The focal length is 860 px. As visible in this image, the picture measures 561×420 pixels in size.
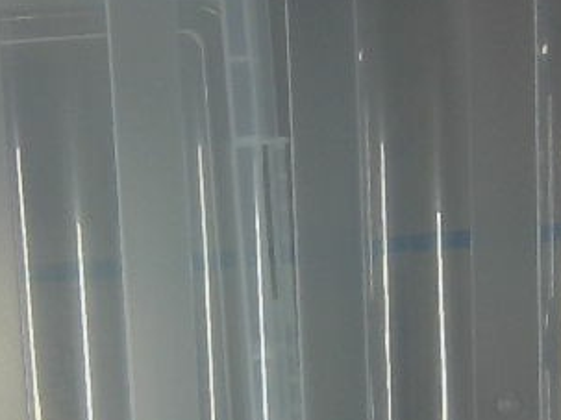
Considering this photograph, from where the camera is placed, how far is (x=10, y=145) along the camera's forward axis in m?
0.483

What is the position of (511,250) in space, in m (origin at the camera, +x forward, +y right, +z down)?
(0.475, 0.130, 0.023)

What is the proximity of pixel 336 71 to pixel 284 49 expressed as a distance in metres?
0.031

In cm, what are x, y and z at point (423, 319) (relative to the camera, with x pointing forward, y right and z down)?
(48.1, 8.1, 6.2)

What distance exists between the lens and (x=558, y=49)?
1.521 feet

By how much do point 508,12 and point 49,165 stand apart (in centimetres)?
26.5

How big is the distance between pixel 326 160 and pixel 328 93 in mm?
37

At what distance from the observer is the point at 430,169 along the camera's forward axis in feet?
1.554

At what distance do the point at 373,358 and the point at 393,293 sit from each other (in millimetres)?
39

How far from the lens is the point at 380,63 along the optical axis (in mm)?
470

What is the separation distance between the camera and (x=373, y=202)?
0.477m

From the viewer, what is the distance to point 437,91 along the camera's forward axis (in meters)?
0.469

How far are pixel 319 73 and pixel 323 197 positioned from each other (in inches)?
2.69

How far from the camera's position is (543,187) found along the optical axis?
0.471m

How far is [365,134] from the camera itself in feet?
1.554

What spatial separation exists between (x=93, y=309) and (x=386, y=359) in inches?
6.55

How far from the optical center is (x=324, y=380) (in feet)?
1.598

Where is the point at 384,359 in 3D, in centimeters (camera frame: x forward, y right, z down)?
(48.5, 5.9, 8.5)
